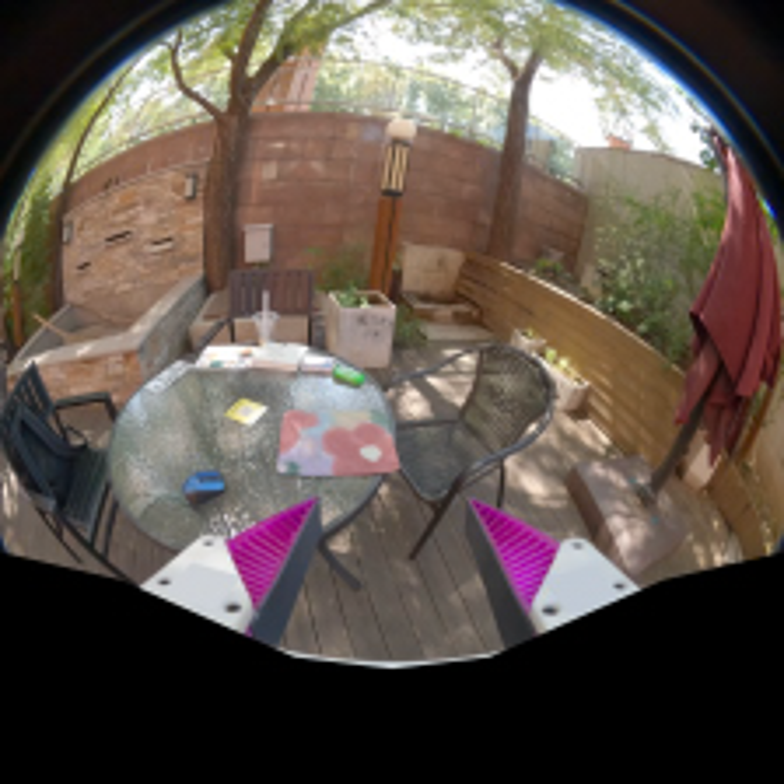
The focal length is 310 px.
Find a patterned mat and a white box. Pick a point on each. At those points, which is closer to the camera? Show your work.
Patterned mat: at (337, 428), depth ≈ 70.9 cm
White box: at (358, 330), depth ≈ 217.3 cm
Comparison: 70.9 < 217.3
Answer: patterned mat
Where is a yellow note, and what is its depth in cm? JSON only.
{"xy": [246, 411], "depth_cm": 71.0}
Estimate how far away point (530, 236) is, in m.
3.997
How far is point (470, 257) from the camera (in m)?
3.643
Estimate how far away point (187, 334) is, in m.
2.428
